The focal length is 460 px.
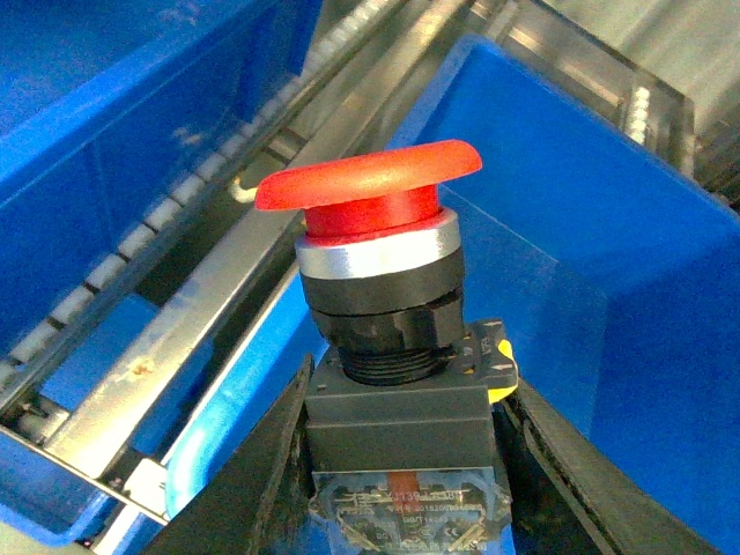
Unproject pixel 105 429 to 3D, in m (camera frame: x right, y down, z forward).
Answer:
(-0.172, 0.095, 0.297)

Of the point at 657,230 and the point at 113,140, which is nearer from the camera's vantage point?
the point at 113,140

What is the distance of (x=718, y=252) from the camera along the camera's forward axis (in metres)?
0.462

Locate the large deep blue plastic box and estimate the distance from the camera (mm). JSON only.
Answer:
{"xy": [648, 231], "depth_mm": 487}

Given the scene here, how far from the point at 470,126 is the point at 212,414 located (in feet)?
1.301

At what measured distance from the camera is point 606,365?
0.506 m

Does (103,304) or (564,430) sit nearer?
(564,430)

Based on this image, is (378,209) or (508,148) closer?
(378,209)

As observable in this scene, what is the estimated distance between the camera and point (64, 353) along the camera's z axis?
33.1 centimetres

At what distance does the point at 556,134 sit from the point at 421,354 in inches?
17.26

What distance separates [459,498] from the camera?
76 millimetres

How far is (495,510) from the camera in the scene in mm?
76

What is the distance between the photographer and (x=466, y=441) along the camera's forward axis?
0.075 metres

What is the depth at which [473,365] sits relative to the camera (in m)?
0.080

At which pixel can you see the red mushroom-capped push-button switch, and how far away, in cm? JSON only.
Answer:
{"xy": [376, 191], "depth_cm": 7.0}

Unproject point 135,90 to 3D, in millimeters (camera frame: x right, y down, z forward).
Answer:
(-132, -108, 256)

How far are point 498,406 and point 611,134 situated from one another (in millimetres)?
432

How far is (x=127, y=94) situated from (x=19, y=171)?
72mm

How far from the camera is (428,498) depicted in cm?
7.7
